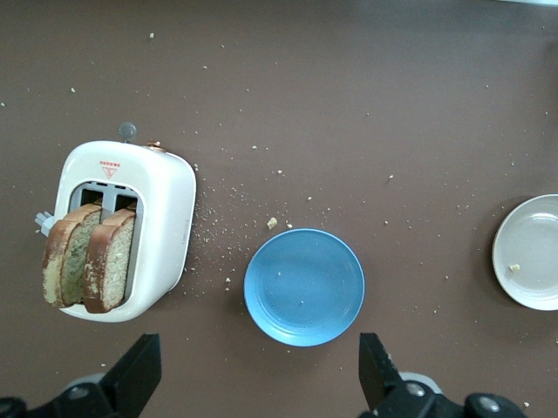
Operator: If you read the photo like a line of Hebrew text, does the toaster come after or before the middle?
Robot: after
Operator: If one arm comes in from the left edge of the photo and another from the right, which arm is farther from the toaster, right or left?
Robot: right
